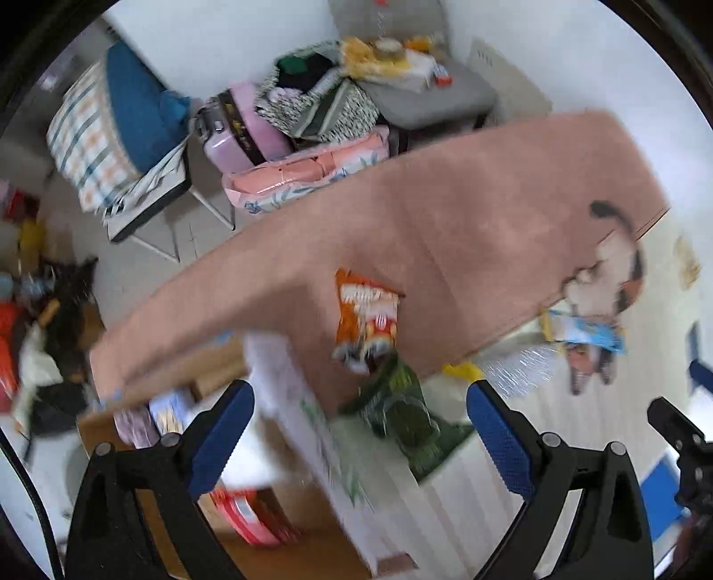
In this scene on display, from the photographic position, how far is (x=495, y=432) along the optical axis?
83mm

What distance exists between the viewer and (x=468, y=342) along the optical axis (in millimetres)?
281

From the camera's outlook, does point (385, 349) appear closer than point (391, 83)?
Yes

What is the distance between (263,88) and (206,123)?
8.29 inches

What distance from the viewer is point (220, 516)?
0.255m

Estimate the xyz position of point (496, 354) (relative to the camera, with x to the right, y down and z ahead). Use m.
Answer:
(0.154, 0.058, 0.278)

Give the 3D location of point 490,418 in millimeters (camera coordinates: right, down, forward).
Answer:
(49, 43, 88)

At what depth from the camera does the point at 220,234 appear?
1.102 metres

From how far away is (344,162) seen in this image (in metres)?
0.727

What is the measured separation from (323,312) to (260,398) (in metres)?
0.132

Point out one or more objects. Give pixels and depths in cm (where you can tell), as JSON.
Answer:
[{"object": "pink suitcase", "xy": [241, 134], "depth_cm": 61.7}, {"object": "chair", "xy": [112, 134]}, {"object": "green snack bag", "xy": [401, 415], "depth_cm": 24.9}, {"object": "blue packet", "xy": [167, 413], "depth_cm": 26.0}, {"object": "orange snack bag", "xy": [366, 317], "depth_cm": 24.7}, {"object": "cardboard box", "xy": [339, 451]}]

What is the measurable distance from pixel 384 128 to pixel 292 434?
0.811 m

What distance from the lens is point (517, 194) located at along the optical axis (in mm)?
293

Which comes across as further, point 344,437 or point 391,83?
point 391,83

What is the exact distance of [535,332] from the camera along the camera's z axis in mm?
276

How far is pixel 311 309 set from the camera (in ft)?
0.975

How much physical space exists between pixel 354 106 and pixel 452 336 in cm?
74.9

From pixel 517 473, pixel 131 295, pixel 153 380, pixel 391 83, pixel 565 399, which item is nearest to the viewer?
pixel 517 473
